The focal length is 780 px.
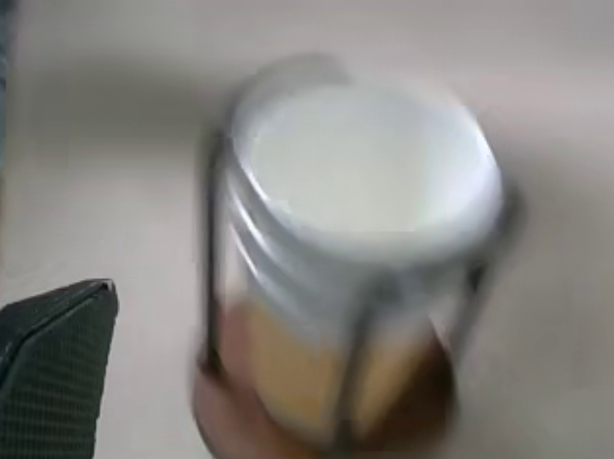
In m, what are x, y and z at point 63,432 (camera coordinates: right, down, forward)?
(-0.026, 0.022, 0.083)

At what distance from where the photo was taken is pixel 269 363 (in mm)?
266

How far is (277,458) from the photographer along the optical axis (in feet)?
0.923

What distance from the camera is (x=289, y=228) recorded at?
19.9cm

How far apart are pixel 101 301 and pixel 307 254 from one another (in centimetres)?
10.8

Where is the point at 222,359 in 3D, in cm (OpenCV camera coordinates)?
(-3.3, 5.1, 30.4)

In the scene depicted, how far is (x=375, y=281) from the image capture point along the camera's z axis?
0.653 ft

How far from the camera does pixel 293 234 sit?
7.83 inches

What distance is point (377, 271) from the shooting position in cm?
19.7

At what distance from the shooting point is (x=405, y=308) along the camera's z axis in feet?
0.684

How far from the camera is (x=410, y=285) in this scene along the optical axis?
0.658 ft

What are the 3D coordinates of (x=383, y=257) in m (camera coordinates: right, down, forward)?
(0.019, 0.007, 0.195)

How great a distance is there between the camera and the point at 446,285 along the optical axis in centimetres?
20.6
